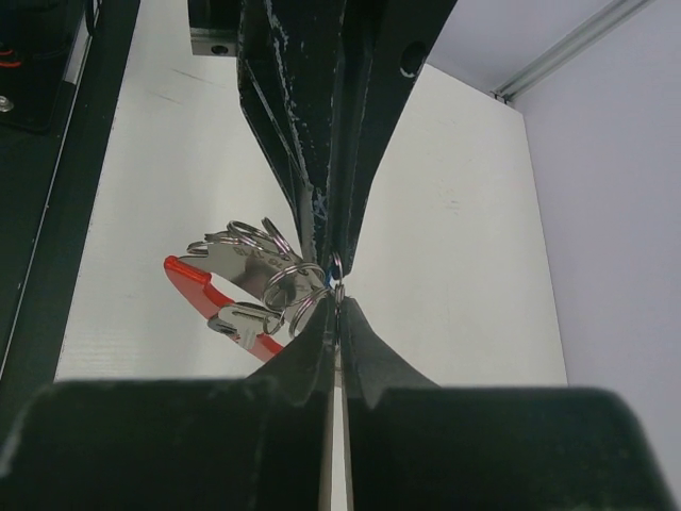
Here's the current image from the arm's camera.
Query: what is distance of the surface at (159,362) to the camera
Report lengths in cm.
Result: 37.4 cm from the camera.
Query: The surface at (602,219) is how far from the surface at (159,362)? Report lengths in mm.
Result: Estimated: 671 mm.
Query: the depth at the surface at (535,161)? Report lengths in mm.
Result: Approximately 792 mm.
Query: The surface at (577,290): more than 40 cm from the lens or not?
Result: yes
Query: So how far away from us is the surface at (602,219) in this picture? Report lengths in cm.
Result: Depth: 66.2 cm.
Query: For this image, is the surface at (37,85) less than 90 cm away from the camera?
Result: yes
